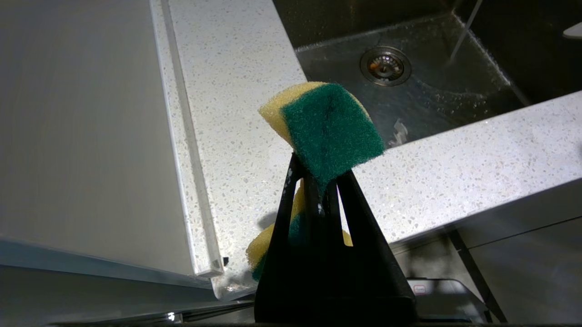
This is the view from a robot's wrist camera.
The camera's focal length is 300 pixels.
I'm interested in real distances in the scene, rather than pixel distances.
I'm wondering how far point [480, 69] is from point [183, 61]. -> 56.5 cm
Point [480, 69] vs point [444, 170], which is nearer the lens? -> point [444, 170]
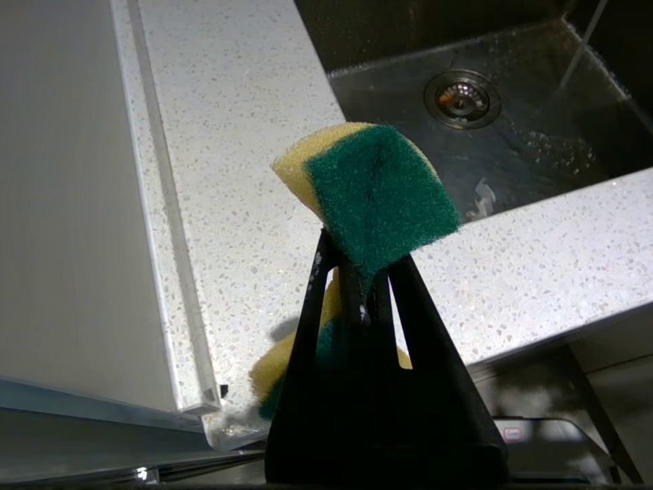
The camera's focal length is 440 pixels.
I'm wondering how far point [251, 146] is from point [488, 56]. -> 47.0 cm
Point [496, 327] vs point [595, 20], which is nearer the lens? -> point [496, 327]
